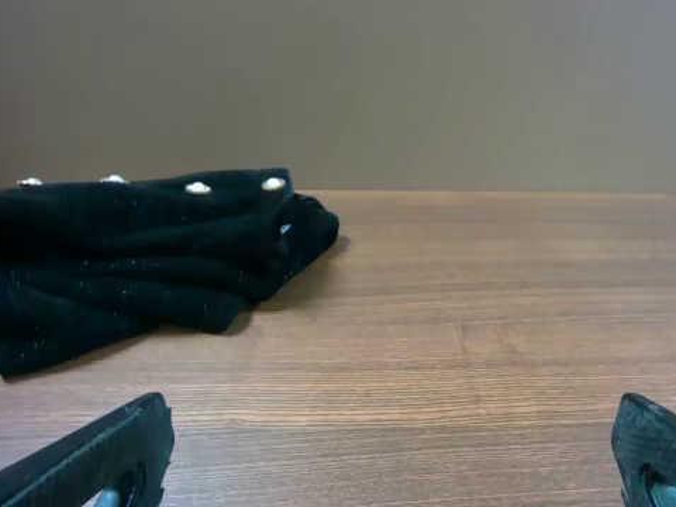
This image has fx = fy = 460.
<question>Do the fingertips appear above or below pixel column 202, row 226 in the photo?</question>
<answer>below</answer>
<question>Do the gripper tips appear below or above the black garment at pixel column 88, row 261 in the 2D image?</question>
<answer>below</answer>
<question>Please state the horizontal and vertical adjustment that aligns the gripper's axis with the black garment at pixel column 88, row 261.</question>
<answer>left 23.2 cm, down 8.2 cm</answer>
